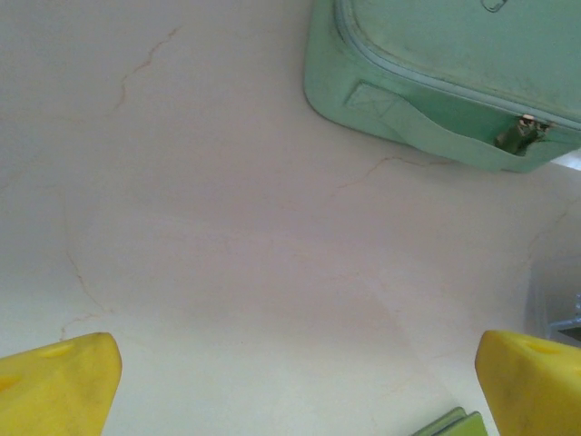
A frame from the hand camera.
Okay, point 139,69 versus point 536,380: which one's closer to the camera? Should be point 536,380.
How far from the camera would you say point 188,191 is? Estimated at 26.7 centimetres.
How far do you reckon point 188,191 is from point 436,31? I get 20.9 centimetres.
Okay, how far behind point 155,258 does point 539,320 sit? I'd say 5.5 centimetres.
Point 539,320 from point 155,258, distance? Close to 31.9 centimetres.
